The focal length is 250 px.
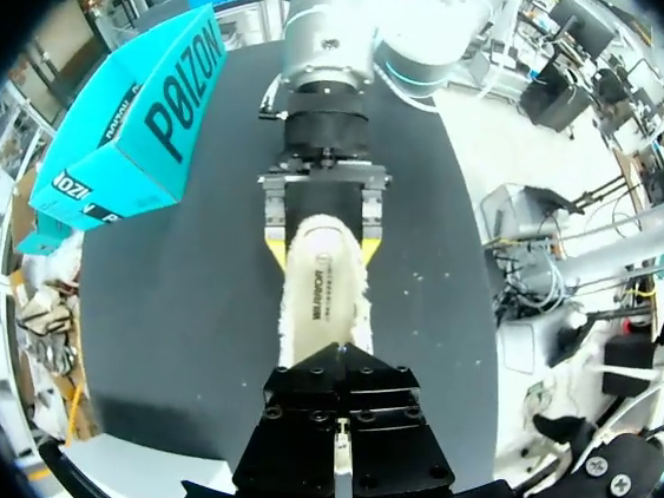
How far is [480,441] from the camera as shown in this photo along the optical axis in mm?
224

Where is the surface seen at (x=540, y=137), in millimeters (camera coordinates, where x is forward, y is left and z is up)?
(1293, -1617, 911)

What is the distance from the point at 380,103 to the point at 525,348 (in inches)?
38.76

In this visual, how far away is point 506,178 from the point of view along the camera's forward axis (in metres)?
1.160

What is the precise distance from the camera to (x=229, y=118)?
1.142 feet

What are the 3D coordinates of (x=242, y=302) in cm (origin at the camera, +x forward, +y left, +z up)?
(27.6, 10.6, -6.2)

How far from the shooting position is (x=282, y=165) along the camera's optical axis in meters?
0.250

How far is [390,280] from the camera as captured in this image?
283mm

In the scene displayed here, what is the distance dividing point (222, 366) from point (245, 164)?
0.877 feet

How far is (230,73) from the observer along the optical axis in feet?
1.258

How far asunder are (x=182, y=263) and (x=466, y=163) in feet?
4.498

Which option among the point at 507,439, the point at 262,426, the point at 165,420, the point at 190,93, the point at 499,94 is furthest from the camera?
the point at 499,94

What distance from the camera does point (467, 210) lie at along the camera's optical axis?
1.009ft

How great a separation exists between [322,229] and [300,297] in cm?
7.4

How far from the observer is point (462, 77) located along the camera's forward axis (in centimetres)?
128.9

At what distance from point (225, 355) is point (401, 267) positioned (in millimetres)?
237

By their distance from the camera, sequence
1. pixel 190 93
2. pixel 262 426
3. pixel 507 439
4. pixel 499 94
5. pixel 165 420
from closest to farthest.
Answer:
pixel 262 426
pixel 165 420
pixel 190 93
pixel 507 439
pixel 499 94

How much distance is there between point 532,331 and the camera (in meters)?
0.674

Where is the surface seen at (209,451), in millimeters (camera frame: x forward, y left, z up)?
(222, 172, -269)

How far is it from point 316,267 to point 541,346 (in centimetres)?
97.4

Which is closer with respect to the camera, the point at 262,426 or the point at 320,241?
the point at 262,426

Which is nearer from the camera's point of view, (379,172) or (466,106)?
(379,172)
